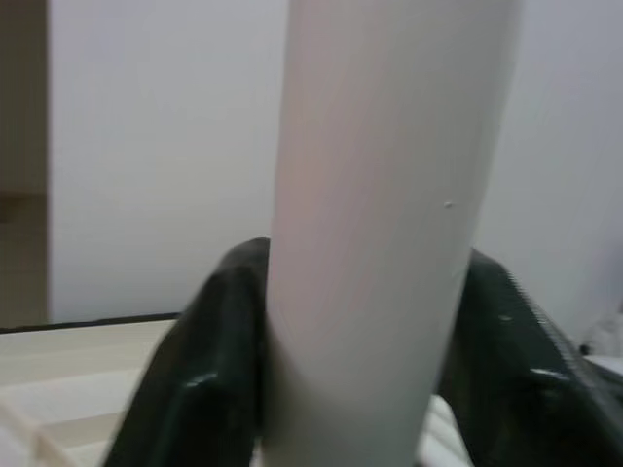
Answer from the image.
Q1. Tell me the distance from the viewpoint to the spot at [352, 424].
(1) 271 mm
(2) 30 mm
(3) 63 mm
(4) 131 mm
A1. (3) 63 mm

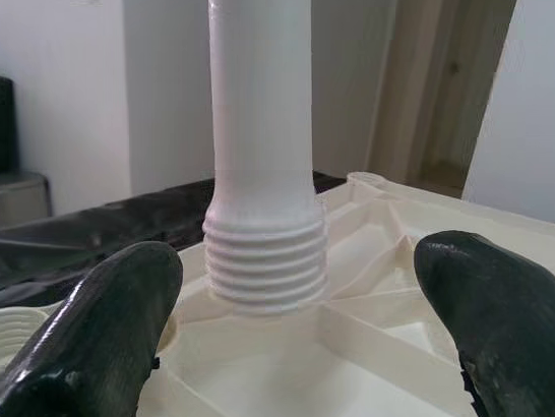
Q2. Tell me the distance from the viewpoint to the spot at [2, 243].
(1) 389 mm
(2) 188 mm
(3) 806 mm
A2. (1) 389 mm

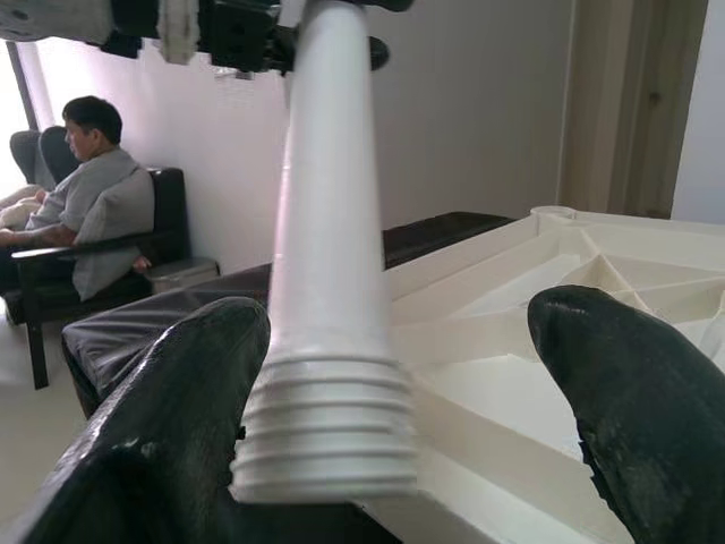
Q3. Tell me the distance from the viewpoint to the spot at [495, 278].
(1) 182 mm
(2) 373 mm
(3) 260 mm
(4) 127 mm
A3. (2) 373 mm

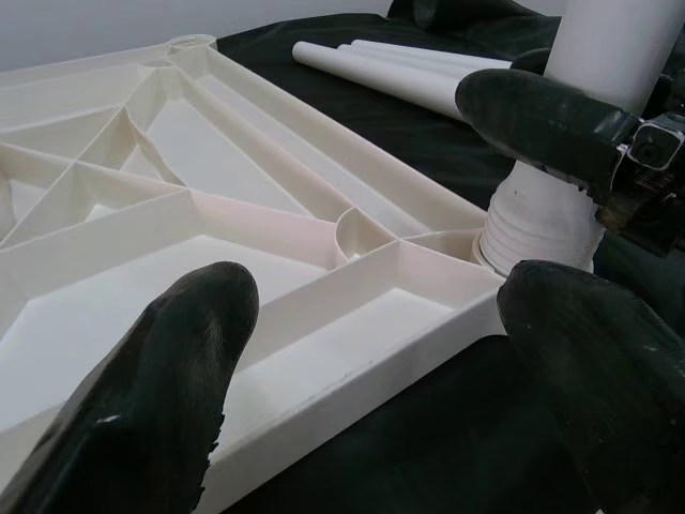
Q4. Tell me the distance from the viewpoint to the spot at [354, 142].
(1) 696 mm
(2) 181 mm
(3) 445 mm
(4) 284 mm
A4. (4) 284 mm

